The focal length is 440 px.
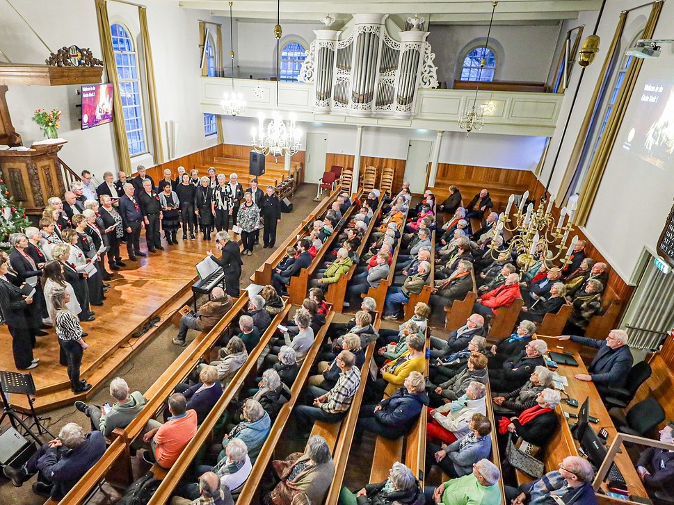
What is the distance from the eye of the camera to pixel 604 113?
8.23 metres

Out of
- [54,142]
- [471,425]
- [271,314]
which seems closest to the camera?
[471,425]

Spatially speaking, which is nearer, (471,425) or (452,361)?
(471,425)

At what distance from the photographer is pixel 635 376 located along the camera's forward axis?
4.56 meters

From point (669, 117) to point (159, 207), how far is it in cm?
721

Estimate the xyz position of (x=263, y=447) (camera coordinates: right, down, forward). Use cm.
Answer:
(-55, 146, 317)

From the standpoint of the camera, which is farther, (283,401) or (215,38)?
(215,38)

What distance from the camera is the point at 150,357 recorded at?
5062 millimetres

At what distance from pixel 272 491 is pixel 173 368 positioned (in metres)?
1.92

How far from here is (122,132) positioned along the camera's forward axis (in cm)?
911

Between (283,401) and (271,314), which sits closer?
(283,401)

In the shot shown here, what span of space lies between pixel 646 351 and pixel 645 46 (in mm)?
3599

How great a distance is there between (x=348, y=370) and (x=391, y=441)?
760 millimetres

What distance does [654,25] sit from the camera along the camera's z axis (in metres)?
6.53

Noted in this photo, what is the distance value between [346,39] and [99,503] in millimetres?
10982

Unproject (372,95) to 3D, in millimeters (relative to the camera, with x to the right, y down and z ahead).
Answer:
(800, -3796, 11343)

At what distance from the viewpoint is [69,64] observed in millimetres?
6467

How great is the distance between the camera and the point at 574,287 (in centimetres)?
631

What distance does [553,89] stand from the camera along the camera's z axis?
37.6 feet

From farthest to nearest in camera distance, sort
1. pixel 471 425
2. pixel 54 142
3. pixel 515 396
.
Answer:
pixel 54 142 > pixel 515 396 > pixel 471 425

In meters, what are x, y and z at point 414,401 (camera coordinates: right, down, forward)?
(0.63, 1.24, 3.65)

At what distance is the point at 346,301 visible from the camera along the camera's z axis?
21.6ft

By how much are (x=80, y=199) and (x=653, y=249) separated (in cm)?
774
